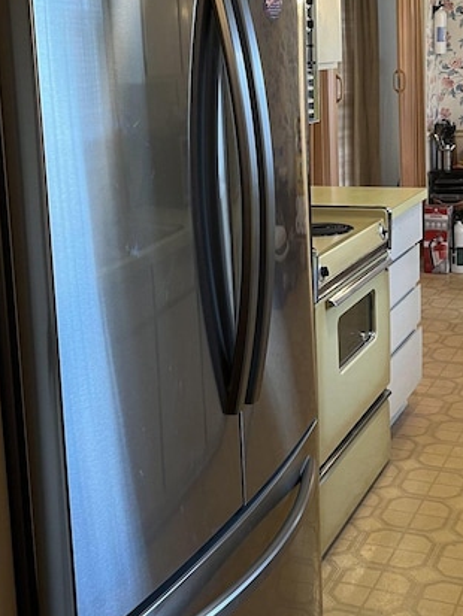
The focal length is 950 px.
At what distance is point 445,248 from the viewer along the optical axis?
5.97 metres

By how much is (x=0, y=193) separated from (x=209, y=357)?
1.52ft

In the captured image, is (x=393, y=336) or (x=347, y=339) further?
(x=393, y=336)

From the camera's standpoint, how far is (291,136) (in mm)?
1809

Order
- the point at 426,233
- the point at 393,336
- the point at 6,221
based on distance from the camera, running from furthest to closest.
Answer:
the point at 426,233
the point at 393,336
the point at 6,221

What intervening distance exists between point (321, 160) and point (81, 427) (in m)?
3.39

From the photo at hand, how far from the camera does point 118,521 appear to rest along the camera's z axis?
1376 mm

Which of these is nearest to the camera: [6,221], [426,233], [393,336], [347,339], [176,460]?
[6,221]

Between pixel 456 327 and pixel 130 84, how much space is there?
3.85m

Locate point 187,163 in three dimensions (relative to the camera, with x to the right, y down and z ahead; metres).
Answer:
(-0.07, -0.22, 1.42)

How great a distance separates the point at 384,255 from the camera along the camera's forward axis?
3150 millimetres

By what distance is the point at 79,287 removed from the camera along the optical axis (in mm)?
1245

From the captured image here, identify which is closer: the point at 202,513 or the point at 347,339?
the point at 202,513

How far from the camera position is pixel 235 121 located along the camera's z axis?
1.47m

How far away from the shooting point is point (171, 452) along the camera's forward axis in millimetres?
1461

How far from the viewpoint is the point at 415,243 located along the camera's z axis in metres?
3.67

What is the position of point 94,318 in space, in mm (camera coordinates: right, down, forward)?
(-181, 12, 1275)

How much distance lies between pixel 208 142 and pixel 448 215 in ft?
15.3

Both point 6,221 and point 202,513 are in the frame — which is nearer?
point 6,221

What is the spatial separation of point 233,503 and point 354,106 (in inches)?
190

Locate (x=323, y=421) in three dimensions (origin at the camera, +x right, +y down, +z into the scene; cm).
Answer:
(25, 31, 268)

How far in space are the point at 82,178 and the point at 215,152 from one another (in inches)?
12.3

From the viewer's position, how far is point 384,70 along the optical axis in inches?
236
